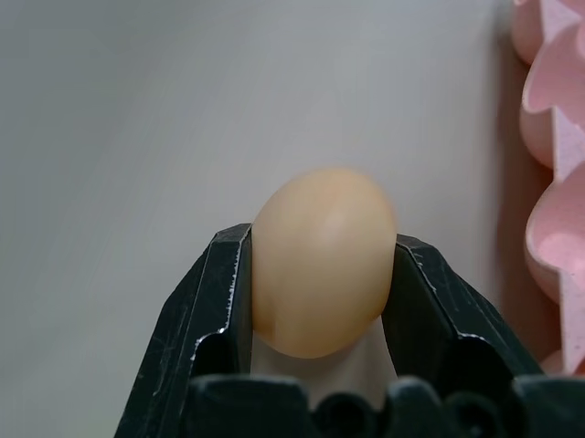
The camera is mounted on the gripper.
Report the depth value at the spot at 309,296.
76 mm
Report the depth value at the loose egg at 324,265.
75 mm
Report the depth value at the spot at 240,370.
64 mm
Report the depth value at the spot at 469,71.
141 mm
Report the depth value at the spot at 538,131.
104 mm
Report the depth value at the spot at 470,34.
148 mm
